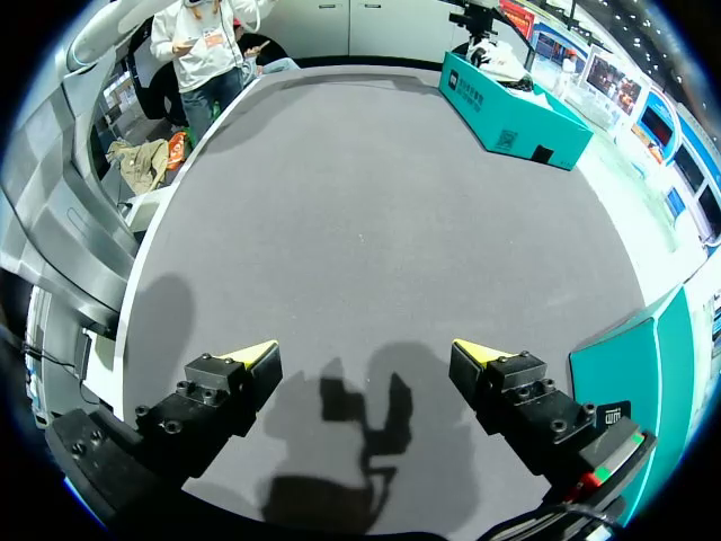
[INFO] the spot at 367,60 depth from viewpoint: 1.87 m
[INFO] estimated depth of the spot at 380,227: 0.30 m
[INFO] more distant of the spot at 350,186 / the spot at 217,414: the spot at 350,186
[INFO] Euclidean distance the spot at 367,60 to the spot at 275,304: 2.69 m
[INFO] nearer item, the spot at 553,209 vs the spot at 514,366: the spot at 514,366
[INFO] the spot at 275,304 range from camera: 0.24 m
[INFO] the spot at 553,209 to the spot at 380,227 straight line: 0.34 m
